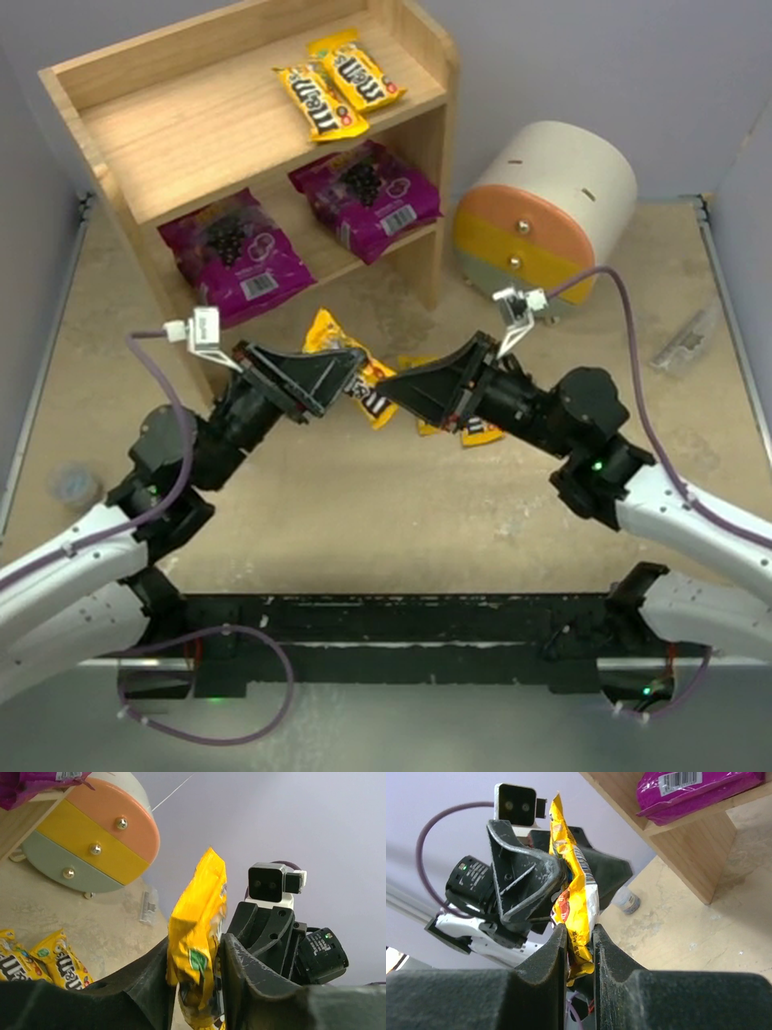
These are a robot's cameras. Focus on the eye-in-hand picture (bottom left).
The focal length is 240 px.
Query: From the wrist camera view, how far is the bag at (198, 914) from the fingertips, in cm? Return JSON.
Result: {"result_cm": 5.0}
